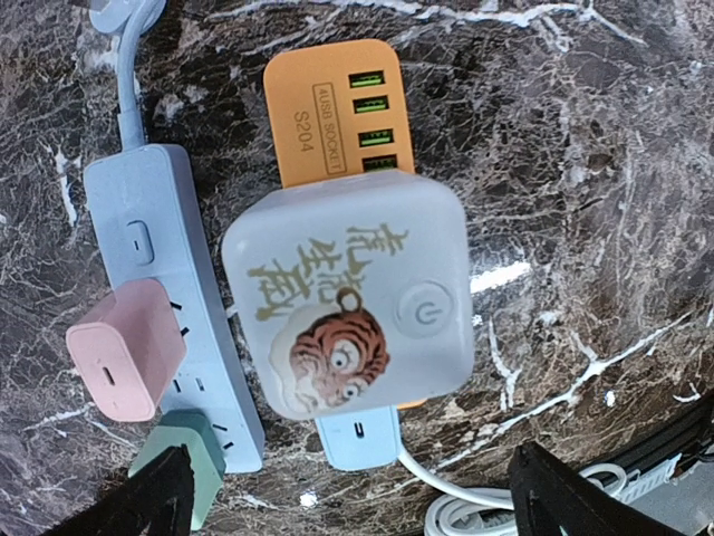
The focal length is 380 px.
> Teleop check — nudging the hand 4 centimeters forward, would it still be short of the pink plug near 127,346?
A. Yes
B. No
B
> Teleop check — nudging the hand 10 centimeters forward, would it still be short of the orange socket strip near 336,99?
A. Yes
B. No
B
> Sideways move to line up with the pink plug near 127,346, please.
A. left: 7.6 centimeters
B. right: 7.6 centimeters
A
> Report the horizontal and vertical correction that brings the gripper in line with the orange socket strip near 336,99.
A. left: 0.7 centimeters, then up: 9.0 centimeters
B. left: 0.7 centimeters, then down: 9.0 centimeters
A
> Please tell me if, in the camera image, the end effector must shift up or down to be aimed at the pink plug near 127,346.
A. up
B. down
A
